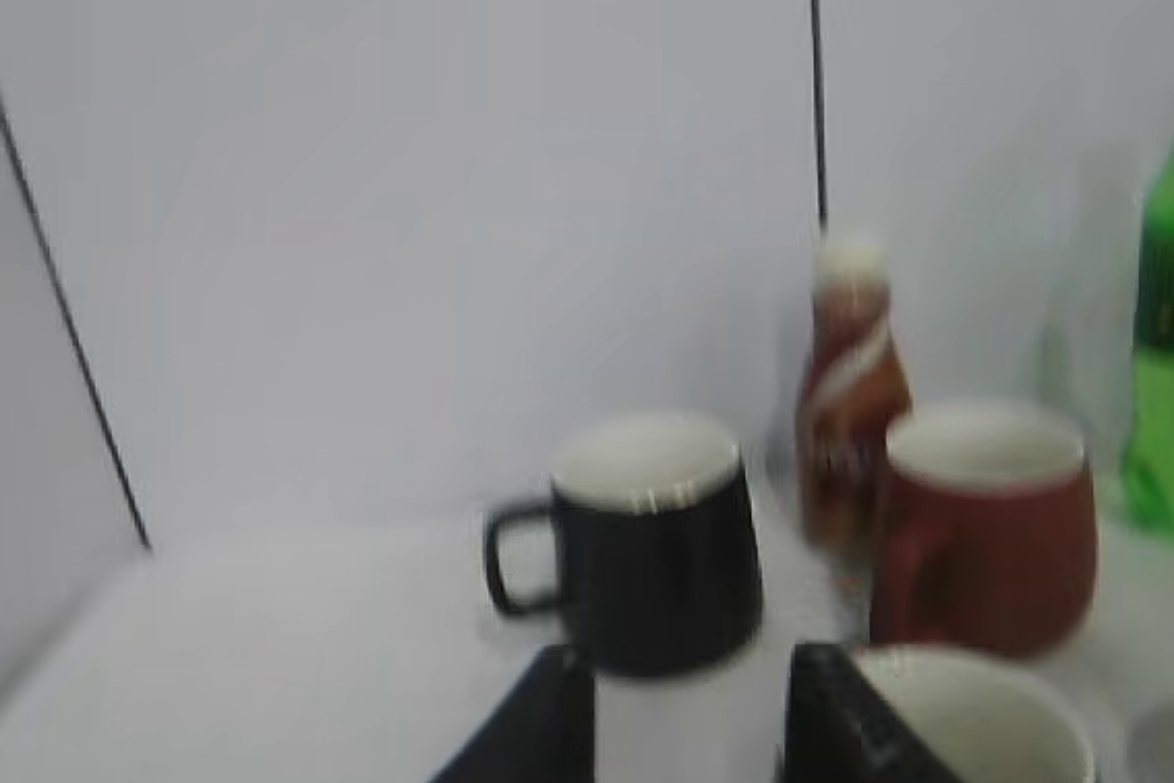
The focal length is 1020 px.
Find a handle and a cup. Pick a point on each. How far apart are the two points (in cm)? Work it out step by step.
Handle: pixel (522, 514), depth ~ 41.7 cm
Cup: pixel (655, 593), depth ~ 40.1 cm
Offset in the image plane ~ 6.2 cm
Depth offset = 41.7 - 40.1 = 1.6 cm
Distance = sqrt(offset in the image plane**2 + depth offset**2) = sqrt(6.2**2 + 1.6**2) = 6.4 cm
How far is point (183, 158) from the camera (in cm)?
49.7
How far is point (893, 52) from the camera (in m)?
0.51
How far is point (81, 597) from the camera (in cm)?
53.1
